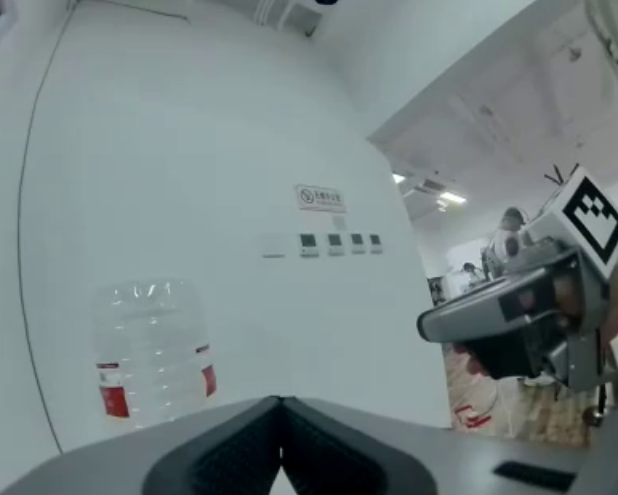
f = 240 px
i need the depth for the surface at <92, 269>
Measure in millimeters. 504 millimeters
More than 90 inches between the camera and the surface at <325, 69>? No
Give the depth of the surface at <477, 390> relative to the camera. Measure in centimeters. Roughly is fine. 218 centimeters
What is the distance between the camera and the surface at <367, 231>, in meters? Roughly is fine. 1.20 meters
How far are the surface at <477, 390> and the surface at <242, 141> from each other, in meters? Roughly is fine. 3.17 meters
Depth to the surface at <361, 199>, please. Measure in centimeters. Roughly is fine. 127 centimeters
